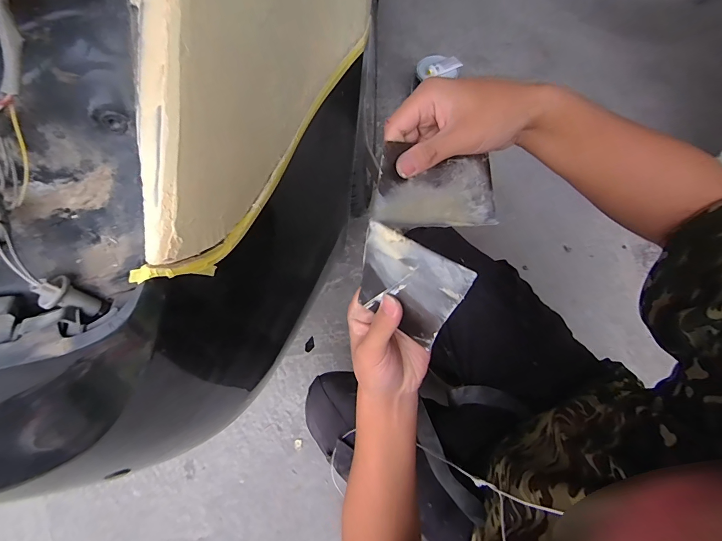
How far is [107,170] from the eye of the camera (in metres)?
0.31

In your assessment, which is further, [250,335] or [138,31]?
[250,335]

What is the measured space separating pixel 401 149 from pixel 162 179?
192mm

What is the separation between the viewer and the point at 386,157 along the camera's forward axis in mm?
303

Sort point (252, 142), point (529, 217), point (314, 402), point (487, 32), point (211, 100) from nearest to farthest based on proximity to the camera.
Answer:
point (211, 100) < point (252, 142) < point (314, 402) < point (529, 217) < point (487, 32)

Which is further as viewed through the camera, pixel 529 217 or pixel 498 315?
pixel 529 217

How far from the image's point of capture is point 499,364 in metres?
0.55

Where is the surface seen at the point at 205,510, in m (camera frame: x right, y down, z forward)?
(-0.356, 0.550, 0.819)

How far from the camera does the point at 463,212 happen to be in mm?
337

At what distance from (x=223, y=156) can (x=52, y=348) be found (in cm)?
19.9

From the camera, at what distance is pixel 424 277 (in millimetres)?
243

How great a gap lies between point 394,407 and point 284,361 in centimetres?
65.2

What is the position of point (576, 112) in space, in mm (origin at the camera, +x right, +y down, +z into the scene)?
(181, -132, 300)

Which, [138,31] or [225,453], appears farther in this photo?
[225,453]

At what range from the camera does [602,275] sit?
1055 millimetres

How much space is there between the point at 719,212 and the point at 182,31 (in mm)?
456

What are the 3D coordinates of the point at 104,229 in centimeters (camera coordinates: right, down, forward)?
(-22.4, -3.6, 31.3)

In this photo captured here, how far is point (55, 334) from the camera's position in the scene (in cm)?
27.7

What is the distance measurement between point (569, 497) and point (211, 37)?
1.425 feet

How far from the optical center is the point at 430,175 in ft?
1.05

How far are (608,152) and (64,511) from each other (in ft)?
4.00

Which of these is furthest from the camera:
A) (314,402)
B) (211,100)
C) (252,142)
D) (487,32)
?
(487,32)

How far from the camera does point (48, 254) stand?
295 millimetres
